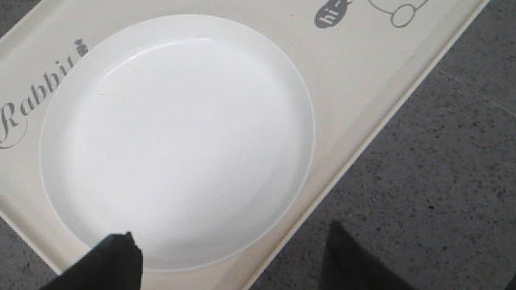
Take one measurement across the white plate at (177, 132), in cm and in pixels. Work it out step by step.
Physical size ~ 18.1 cm
Edge pixels: (57, 92), (299, 188)
Size in the image = sqrt((299 - 57)**2 + (188 - 92)**2) = 260 px
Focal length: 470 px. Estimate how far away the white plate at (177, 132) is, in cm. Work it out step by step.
Distance = focal length * physical size / size in the image = 470 * 18.1 / 260 = 32.7 cm
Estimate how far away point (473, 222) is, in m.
0.293
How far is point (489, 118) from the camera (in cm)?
31.5
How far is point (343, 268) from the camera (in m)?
0.106
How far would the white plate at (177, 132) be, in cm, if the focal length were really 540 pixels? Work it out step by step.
Distance = focal length * physical size / size in the image = 540 * 18.1 / 260 = 37.6 cm
